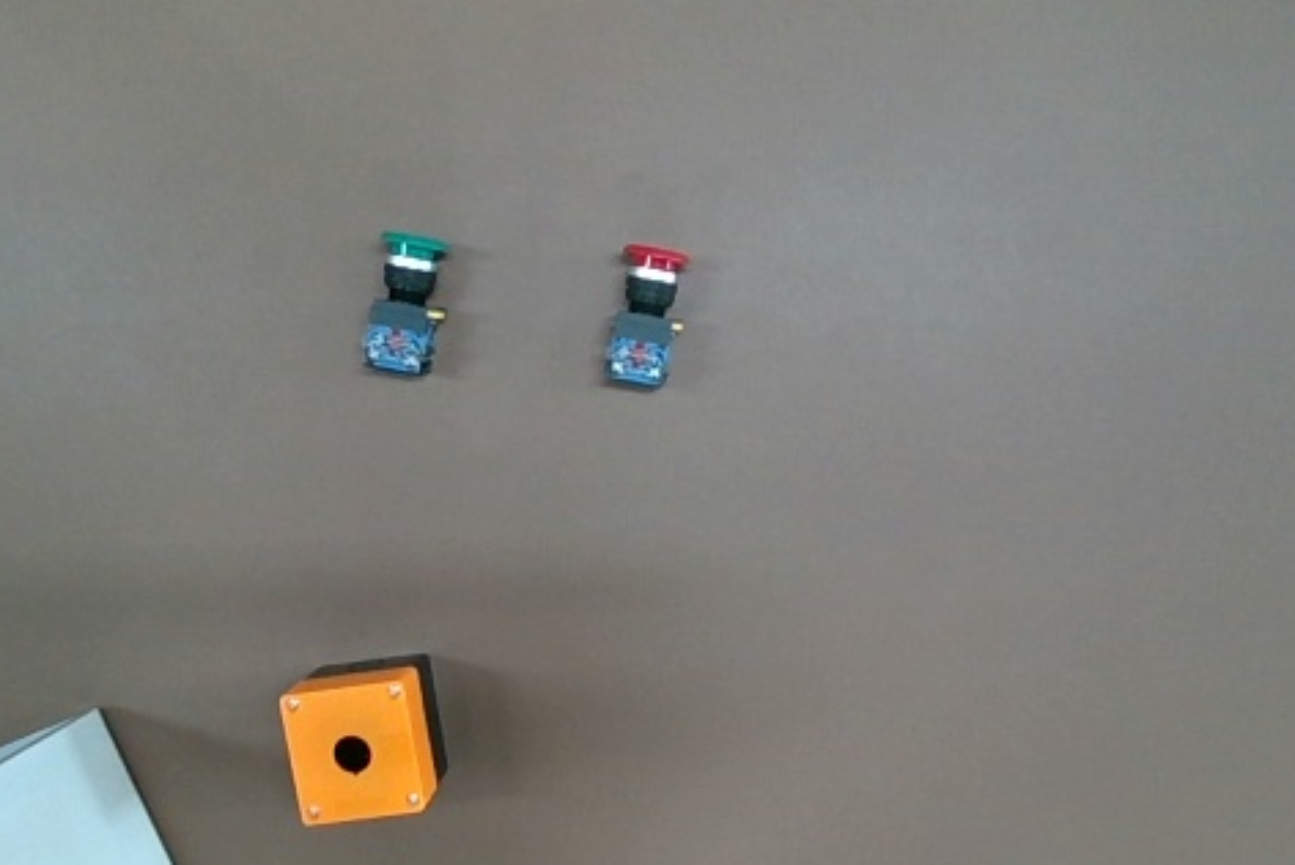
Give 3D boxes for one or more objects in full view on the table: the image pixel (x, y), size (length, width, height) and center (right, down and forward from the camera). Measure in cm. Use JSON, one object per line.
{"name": "orange box", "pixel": [366, 740], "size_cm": [8.6, 8.4, 6.3], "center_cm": [-16.1, 17.5, 62.4]}

